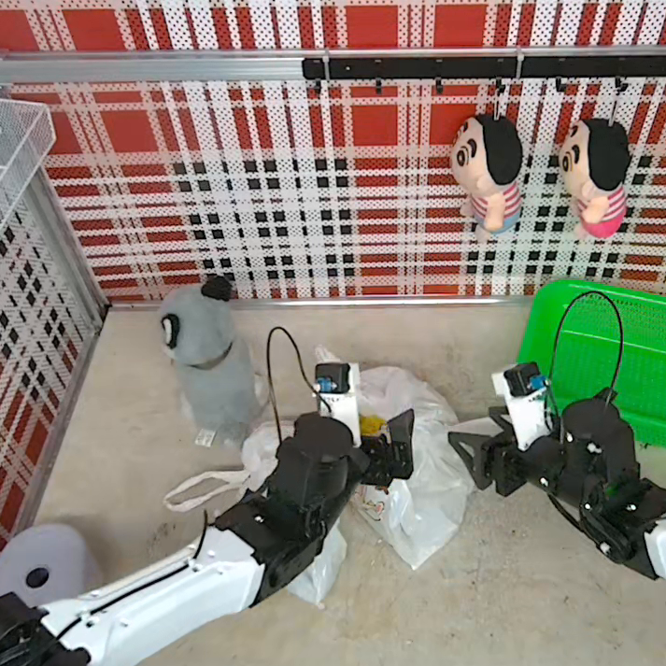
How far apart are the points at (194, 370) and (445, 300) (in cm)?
49.7
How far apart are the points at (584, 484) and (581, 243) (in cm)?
65.7
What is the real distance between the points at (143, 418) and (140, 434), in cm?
2.9
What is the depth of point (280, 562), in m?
0.61
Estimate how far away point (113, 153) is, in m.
1.04
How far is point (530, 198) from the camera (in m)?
1.13
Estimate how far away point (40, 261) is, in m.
1.11
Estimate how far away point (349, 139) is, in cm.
103.3
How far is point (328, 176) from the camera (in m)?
1.09
